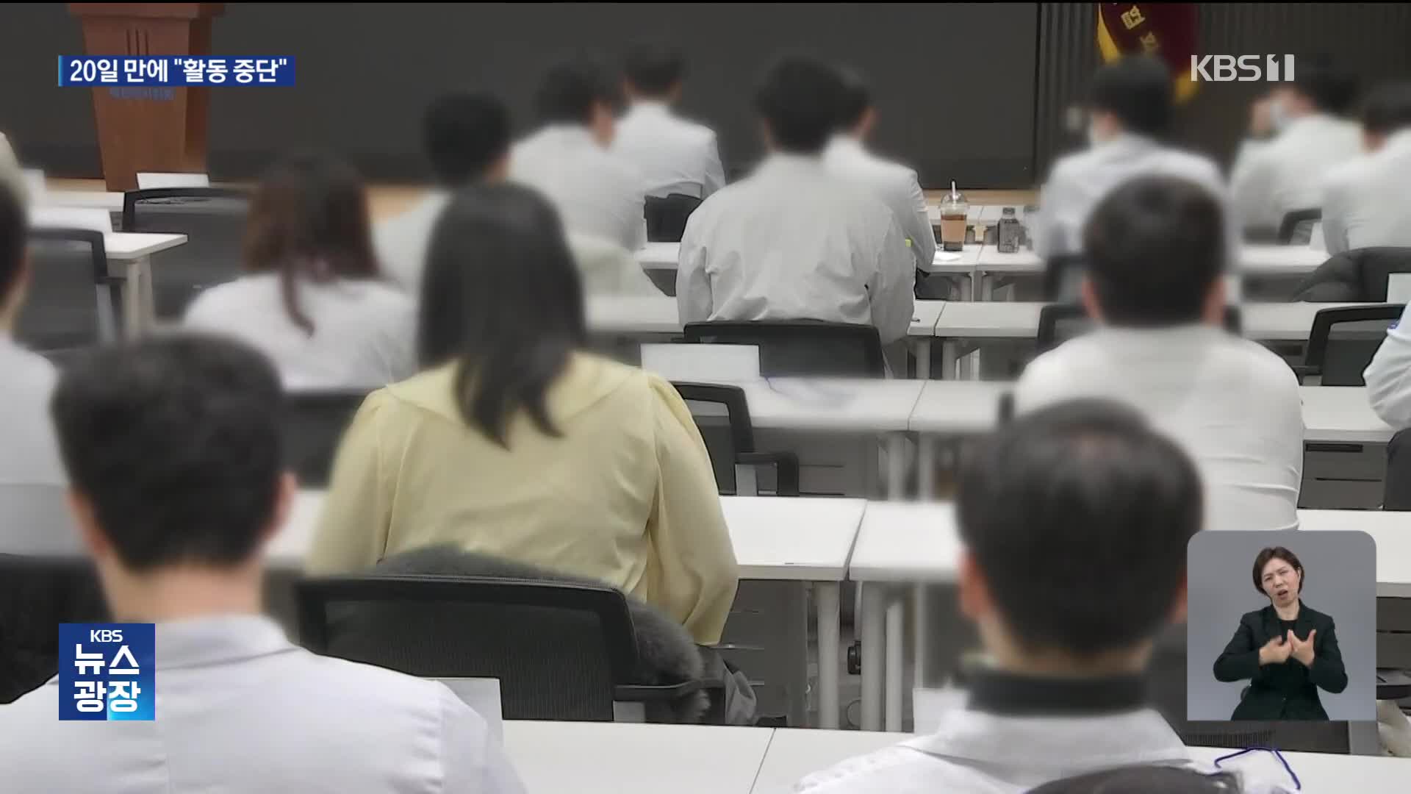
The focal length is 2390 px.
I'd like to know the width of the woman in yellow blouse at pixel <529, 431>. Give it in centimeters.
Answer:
I'd put it at 44.5 cm.
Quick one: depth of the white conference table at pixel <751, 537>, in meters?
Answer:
The white conference table at pixel <751, 537> sits about 3.438 m away.
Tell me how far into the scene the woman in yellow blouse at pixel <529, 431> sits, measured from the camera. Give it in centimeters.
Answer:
It's roughly 282.9 cm from the lens.
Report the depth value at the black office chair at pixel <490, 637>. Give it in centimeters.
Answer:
The camera is 259.1 cm from the black office chair at pixel <490, 637>.
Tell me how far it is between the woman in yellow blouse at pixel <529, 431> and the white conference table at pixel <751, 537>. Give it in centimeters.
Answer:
Roughly 68.7 cm in a straight line.
